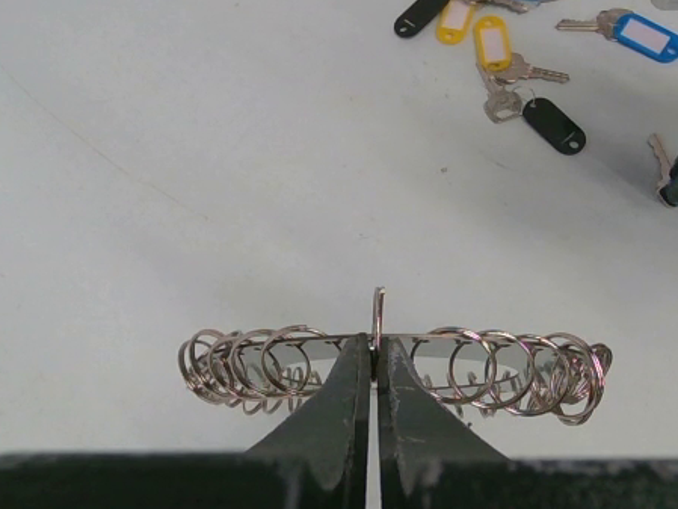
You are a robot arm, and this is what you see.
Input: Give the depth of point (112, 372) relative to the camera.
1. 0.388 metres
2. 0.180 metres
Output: 1. 0.388 metres
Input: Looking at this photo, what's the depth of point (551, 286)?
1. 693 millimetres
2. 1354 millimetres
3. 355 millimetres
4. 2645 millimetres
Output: 3. 355 millimetres
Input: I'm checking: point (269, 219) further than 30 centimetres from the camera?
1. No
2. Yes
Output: 2. Yes
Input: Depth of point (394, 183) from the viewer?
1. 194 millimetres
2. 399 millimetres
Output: 2. 399 millimetres
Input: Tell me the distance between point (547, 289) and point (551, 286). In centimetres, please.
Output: 0.3 centimetres
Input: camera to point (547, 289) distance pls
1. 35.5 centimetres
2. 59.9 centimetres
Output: 1. 35.5 centimetres
